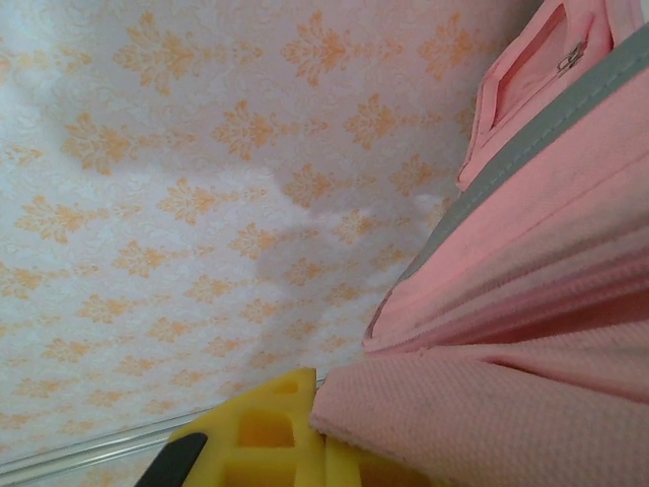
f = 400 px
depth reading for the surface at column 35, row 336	46.3 centimetres.
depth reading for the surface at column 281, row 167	40.0 centimetres.
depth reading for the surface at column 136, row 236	40.6 centimetres.
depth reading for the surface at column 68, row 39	27.0 centimetres.
